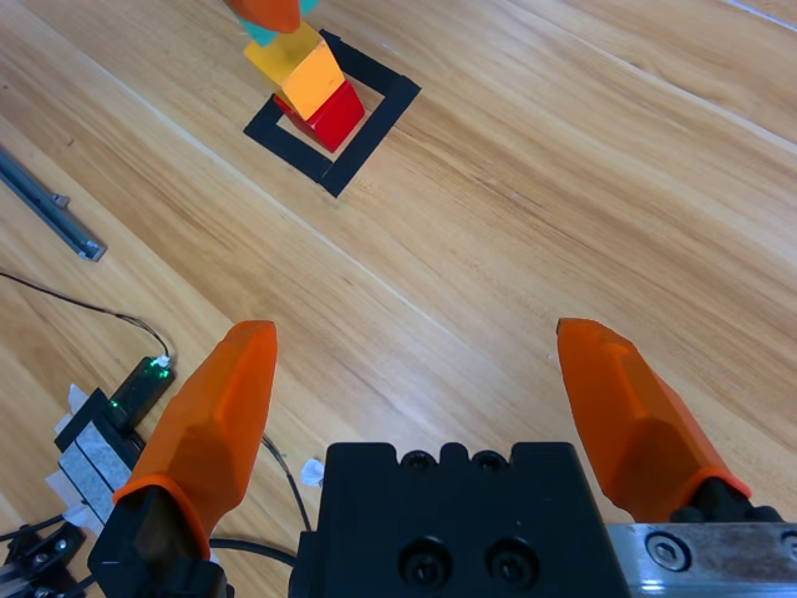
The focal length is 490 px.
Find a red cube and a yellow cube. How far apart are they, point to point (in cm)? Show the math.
Red cube: at (341, 112), depth ≈ 34.1 cm
Yellow cube: at (297, 62), depth ≈ 28.7 cm
Gap in the image plane ≈ 2.2 cm
Depth gap = 34.1 − 28.7 = 5.4 cm
Total distance = √(gap in the image plane² + depth gap²) = √(2.2² + 5.4²) = 5.8 cm
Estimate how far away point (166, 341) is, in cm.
37.1
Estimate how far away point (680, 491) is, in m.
0.090
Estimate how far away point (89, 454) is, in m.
0.348
